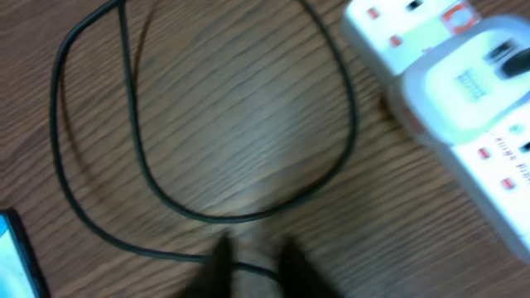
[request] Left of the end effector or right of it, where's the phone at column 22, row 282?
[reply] left
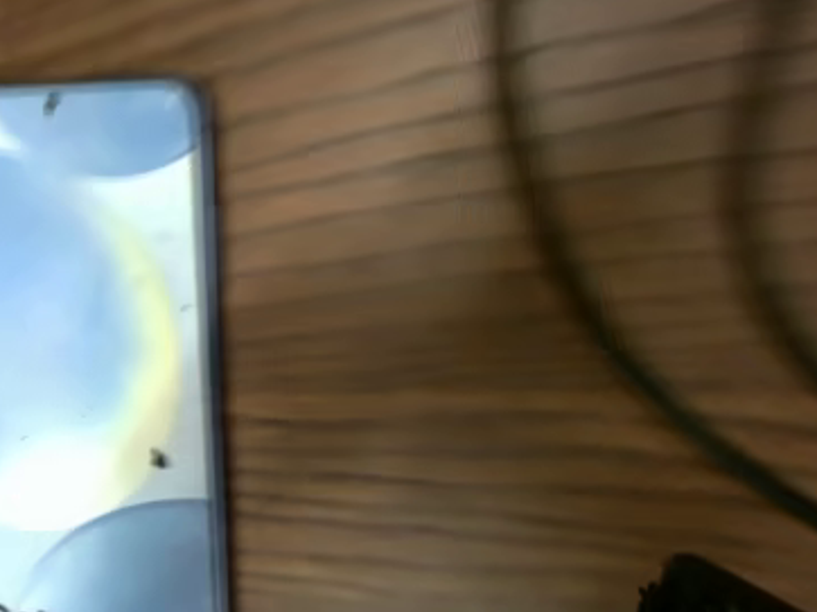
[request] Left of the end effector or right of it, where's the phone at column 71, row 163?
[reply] left
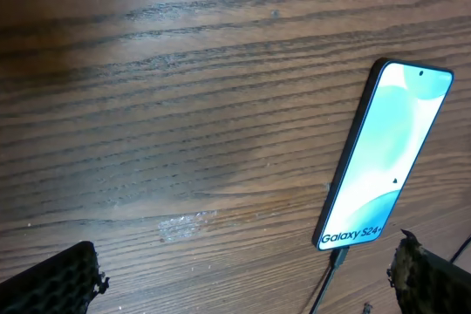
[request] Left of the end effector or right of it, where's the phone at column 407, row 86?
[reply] right
